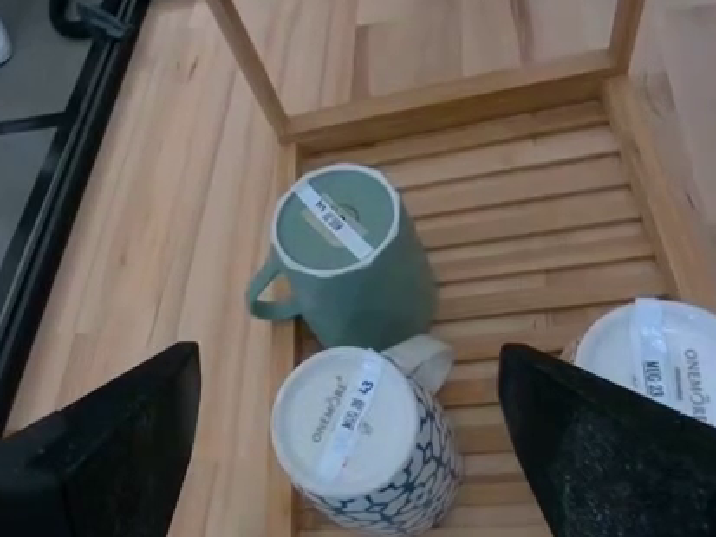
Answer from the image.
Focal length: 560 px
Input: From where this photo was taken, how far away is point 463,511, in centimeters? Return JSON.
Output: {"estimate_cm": 31.1}
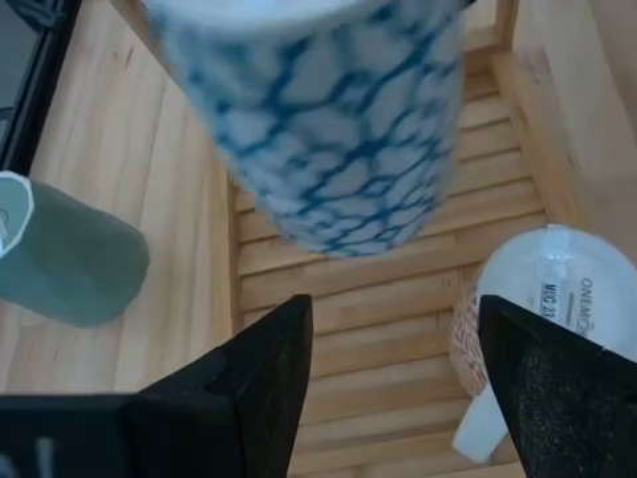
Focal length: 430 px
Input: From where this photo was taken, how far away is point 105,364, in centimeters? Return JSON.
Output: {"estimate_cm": 33.0}
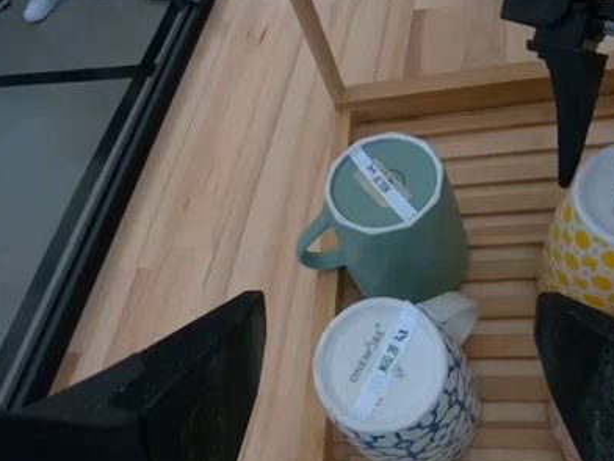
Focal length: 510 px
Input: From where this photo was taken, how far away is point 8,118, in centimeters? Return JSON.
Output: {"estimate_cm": 225.5}
